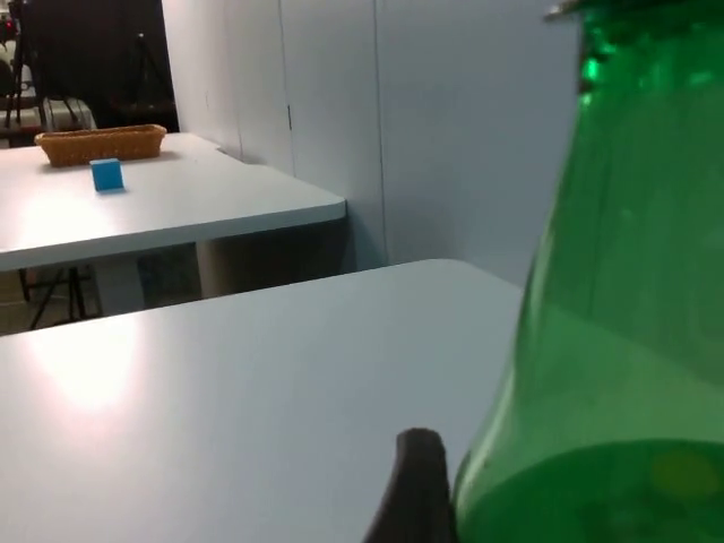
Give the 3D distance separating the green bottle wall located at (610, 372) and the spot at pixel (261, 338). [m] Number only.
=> 0.500
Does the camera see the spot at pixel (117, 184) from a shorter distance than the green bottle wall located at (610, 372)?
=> no
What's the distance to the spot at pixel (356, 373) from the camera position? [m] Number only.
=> 0.504
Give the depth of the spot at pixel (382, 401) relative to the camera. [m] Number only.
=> 0.464
